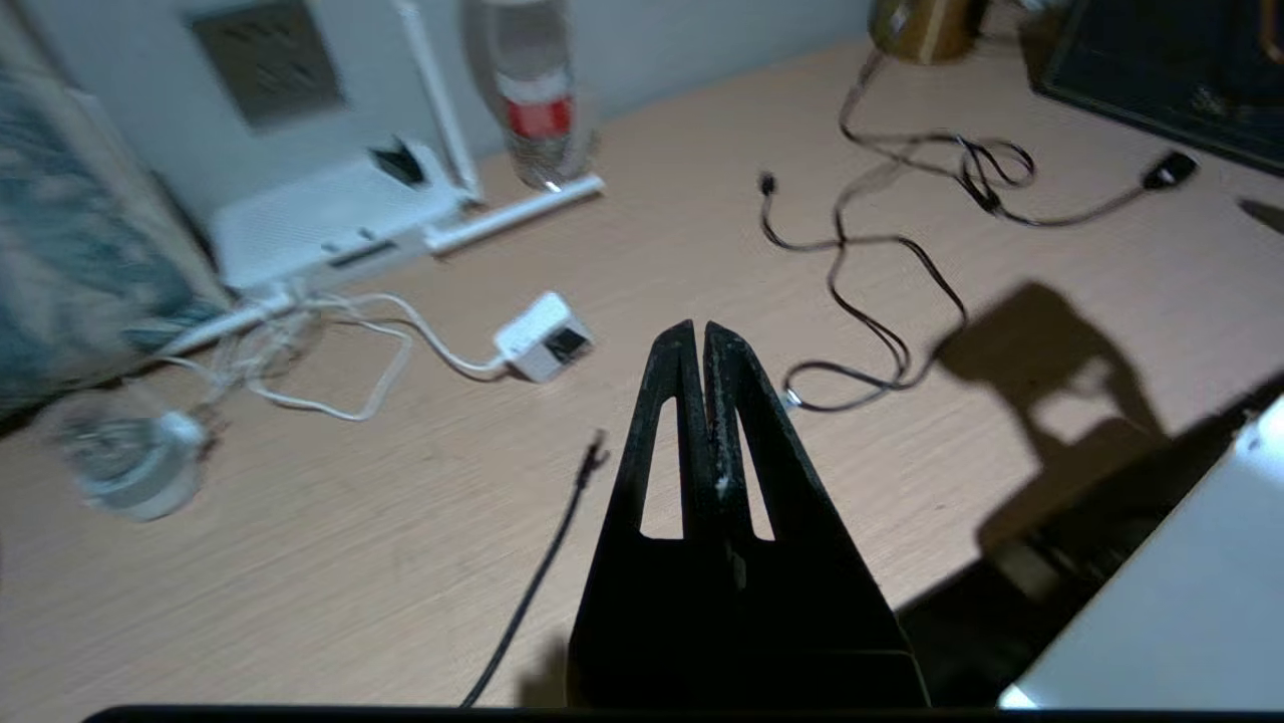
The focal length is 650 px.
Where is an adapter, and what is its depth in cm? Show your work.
Pixel: (542, 336)
Edges: (509, 368), (574, 315)
Apparent size = √((574 - 509)² + (368 - 315)²) = 84 px
True size ≈ 6.3 cm
Depth = focal length × true size / apparent size = 650 × 6.3 / 84 = 48.8 cm
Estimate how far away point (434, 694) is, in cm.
37.2
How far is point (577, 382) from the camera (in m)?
0.518
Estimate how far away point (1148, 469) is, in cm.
44.8
